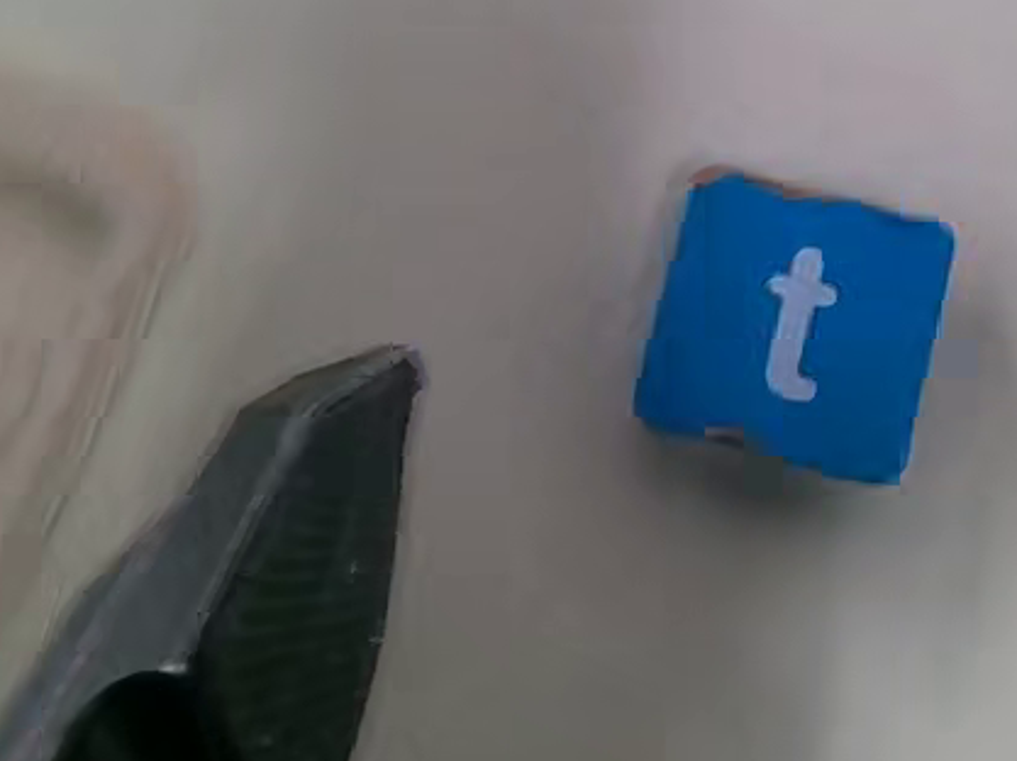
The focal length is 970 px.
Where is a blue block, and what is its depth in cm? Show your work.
Position in the image: (798, 313)
Endpoints: (661, 296), (929, 359)
Size in the image = √((929 − 661)² + (359 − 296)²) = 275 px
Real size ≈ 3.0 cm
Distance from the camera = focal length × real size ÷ size in the image = 970 × 3.0 ÷ 275 = 10.6 cm
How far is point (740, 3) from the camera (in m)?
0.123
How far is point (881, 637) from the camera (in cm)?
10.6
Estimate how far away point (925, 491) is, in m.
0.108
